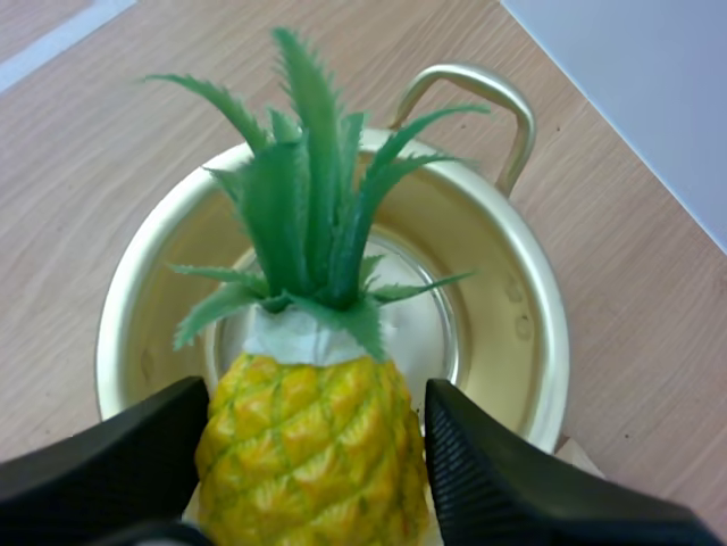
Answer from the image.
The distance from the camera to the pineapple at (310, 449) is 8.9 centimeters.
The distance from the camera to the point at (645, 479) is 23.2 centimeters.
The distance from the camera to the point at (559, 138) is 25.0 centimeters.
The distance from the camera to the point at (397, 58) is 24.5 centimeters.
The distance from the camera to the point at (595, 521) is 5.2 centimeters.
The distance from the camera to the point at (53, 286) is 21.3 centimeters.
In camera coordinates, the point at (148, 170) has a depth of 22.4 centimeters.
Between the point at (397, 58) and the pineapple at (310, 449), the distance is 22.3 centimeters.
